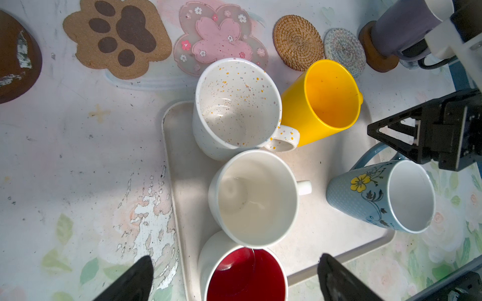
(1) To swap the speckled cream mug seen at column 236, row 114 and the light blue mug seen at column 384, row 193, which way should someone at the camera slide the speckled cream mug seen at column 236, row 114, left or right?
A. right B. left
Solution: A. right
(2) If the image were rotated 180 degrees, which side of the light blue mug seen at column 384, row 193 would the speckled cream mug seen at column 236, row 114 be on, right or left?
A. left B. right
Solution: B. right
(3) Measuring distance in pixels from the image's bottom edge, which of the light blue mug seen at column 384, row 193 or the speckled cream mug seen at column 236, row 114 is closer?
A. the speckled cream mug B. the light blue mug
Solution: B. the light blue mug
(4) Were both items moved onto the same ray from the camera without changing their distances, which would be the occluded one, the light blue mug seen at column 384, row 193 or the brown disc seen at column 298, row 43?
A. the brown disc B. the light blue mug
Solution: A. the brown disc
